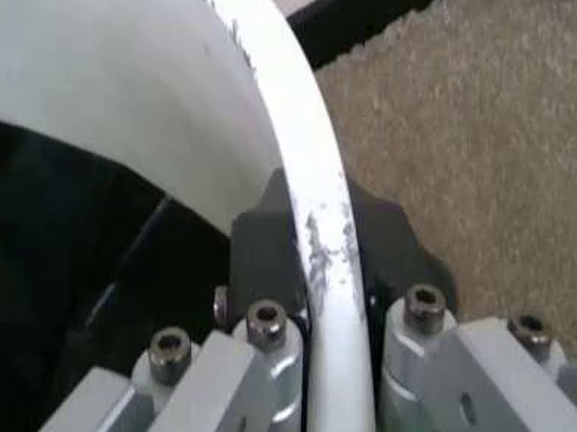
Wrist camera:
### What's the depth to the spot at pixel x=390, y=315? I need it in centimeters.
The camera sees the spot at pixel x=390, y=315 at a depth of 9.5 cm.

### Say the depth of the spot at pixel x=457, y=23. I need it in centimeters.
Along the camera's viewing axis, the spot at pixel x=457, y=23 is 41.0 cm out.

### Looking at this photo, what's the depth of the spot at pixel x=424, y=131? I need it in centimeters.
The spot at pixel x=424, y=131 has a depth from the camera of 38.9 cm.

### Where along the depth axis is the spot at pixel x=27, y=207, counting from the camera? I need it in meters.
The spot at pixel x=27, y=207 appears at a camera distance of 0.228 m.

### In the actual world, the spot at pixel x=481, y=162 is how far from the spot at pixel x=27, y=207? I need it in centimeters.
The spot at pixel x=481, y=162 and the spot at pixel x=27, y=207 are 30.2 cm apart.

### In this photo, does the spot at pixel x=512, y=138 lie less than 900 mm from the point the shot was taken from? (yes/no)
Yes

